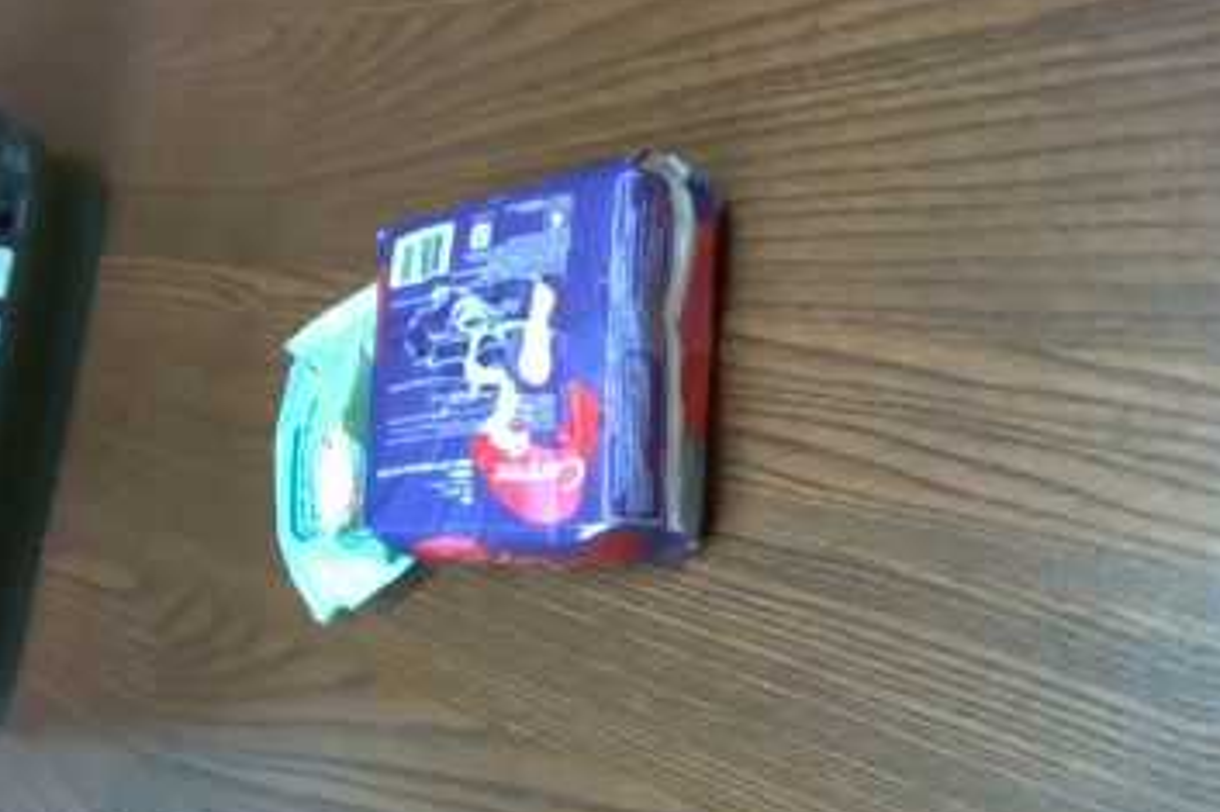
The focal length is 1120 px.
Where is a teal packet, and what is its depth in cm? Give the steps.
Position in the image: (343, 564)
Opposite edges: (315, 320), (351, 607)
Span in the image = sqrt((351 - 315)**2 + (607 - 320)**2) = 289 px
True span ~ 12.0 cm
Depth = focal length * true span / span in the image = 1120 * 12.0 / 289 = 46.5 cm
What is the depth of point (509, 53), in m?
0.463
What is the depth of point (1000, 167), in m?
0.338
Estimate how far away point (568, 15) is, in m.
0.448
